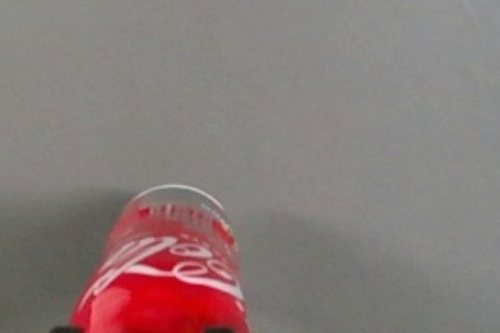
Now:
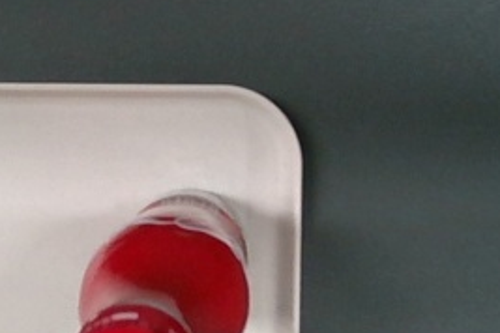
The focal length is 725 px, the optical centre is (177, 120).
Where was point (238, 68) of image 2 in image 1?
out of view
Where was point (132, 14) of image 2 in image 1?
out of view
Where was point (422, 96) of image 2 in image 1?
out of view
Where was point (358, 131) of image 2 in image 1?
out of view
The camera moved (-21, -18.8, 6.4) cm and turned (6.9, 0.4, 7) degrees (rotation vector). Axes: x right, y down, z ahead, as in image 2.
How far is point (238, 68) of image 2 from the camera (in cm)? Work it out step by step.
In image 1: out of view, so can't triangulate
Estimated depth ~ 33.2 cm
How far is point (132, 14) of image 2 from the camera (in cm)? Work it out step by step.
In image 1: out of view, so can't triangulate
Estimated depth ~ 33.4 cm
